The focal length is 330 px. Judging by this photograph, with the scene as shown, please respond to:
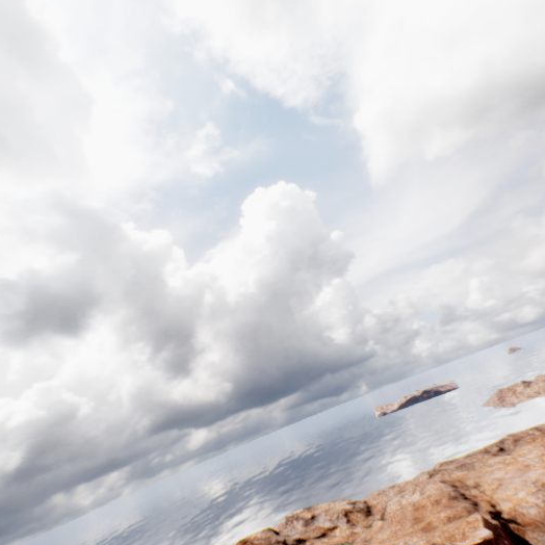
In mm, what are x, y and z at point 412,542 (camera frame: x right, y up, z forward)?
(7014, -13693, 16250)

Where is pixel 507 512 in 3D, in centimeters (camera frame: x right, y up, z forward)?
(2102, -2173, 2944)

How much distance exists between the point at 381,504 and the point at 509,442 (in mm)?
27800

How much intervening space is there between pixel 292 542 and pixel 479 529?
1748 cm

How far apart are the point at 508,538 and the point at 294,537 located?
17.9 meters

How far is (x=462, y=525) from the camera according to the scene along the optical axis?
2150cm

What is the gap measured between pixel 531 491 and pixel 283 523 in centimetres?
2458

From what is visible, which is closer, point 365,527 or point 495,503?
point 495,503

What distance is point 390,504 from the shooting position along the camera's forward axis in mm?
37754

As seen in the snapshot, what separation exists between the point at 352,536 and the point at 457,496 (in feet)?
35.9

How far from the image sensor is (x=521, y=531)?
84.1 feet

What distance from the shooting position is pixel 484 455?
4906 centimetres

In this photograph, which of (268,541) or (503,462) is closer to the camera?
(268,541)

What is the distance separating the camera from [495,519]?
1048 inches

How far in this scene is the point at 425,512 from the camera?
30013 millimetres

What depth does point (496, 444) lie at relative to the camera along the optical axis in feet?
173

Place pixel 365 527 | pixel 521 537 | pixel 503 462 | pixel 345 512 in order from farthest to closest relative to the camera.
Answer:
pixel 503 462, pixel 345 512, pixel 365 527, pixel 521 537

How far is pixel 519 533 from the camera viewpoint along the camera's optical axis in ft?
83.7

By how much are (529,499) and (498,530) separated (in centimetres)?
1179

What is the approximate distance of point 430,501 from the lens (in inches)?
1244

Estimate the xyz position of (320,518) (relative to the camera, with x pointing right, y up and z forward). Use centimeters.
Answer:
(544, -2829, 3663)

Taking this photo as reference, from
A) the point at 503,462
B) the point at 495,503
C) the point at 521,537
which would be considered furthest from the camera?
the point at 503,462

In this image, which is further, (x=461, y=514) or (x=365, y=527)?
(x=365, y=527)
